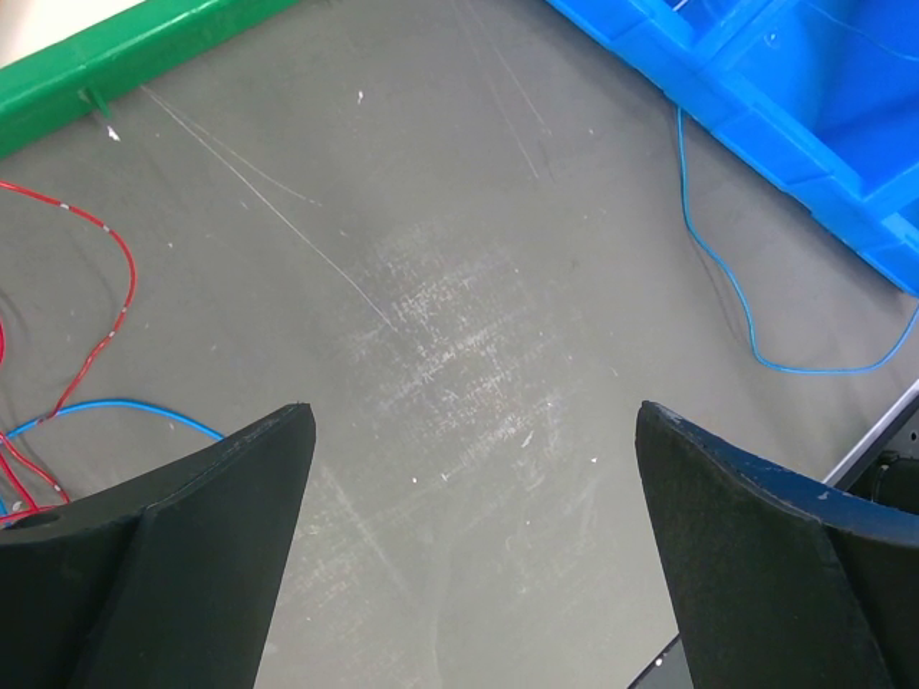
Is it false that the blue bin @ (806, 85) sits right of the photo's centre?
No

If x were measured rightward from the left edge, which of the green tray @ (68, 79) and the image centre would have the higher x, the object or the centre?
The centre

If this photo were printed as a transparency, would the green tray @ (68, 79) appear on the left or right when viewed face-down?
Right

